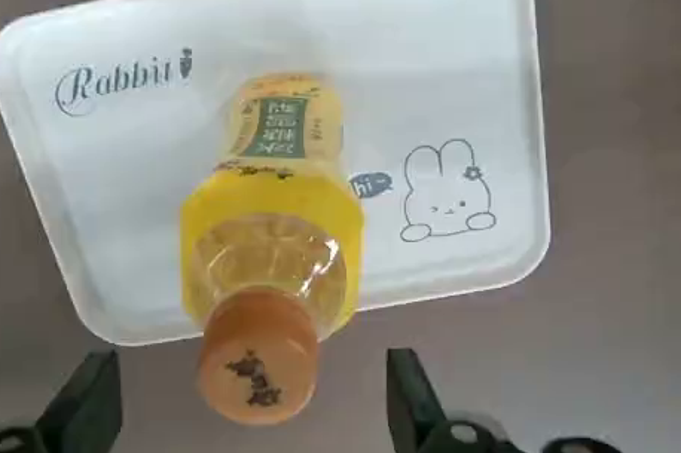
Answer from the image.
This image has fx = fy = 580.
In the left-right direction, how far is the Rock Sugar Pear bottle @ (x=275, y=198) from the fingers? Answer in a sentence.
I'd say 0.2 inches to the right.
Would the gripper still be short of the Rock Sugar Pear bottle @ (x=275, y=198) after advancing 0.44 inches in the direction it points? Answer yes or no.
Yes
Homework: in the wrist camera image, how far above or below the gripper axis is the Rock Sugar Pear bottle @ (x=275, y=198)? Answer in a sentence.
Move 1.6 inches up.
